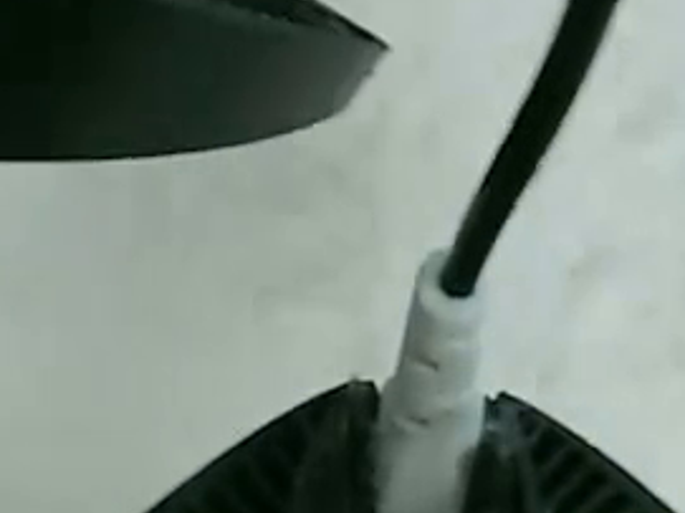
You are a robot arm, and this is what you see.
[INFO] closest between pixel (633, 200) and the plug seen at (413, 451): The plug seen at (413, 451).
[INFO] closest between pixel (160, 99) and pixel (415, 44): Pixel (160, 99).
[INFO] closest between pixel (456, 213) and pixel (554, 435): Pixel (554, 435).
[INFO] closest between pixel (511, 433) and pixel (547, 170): Pixel (511, 433).
